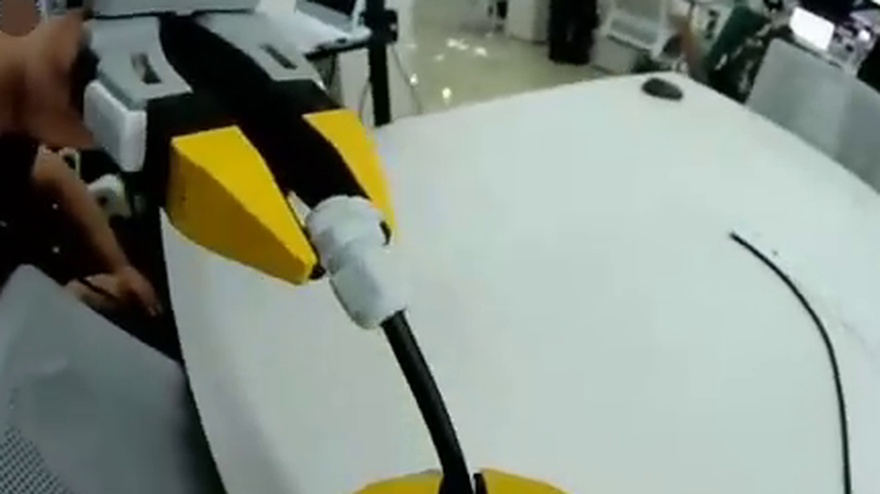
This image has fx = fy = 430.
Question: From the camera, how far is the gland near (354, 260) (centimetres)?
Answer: 9.8 cm

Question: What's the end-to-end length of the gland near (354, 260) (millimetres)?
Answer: 33 mm

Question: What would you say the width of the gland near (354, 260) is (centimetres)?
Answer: 1.6 cm

